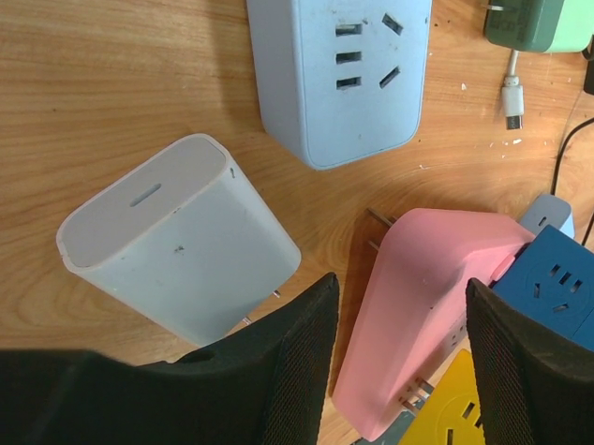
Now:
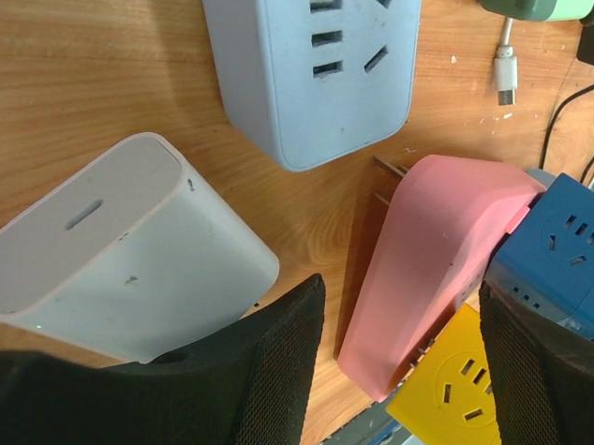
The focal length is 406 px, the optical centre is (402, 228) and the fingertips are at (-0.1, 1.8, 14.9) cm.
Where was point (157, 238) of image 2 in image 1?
[203, 215]
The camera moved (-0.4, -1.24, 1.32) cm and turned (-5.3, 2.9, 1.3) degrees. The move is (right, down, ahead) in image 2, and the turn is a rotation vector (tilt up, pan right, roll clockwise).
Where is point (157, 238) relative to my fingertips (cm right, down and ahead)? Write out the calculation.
In image 1: (203, 215)
Lens distortion: small
Without the rotation = (203, 215) rotated by (5.3, -2.9, -1.3) degrees = (175, 181)
Parallax in y = 181 - 238 = -57 px
Pixels from centre = 181 - 228 = -47 px
Depth = (focal length * move down - pixels from centre * move ahead) / parallax = (406 * (-1.24) - (-47) * 1.32) / (-57) = (-503.44 - (-62.04)) / (-57) = -441.4 / (-57) = 7.7 cm
Right of the camera = (x - centre x) * depth / focal length = (157 - 402) * 7.7 / 406 = -4.6 cm
Down from the camera = (y - centre y) * depth / focal length = (238 - 228) * 7.7 / 406 = 0.2 cm
Offset = (right, down, depth) - fingertips = (-4.6, 0.2, 7.7) - (-0.1, 1.8, 14.9) = (-4.5, -1.6, -7.2) cm
Between the fingers? no
